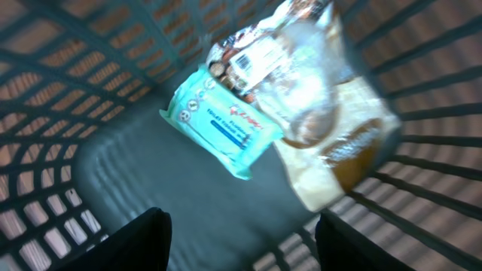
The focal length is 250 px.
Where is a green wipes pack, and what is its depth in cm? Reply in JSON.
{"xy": [224, 125], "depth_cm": 27.3}
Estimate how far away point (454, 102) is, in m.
0.218
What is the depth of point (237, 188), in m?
0.296
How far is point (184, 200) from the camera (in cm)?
29.5
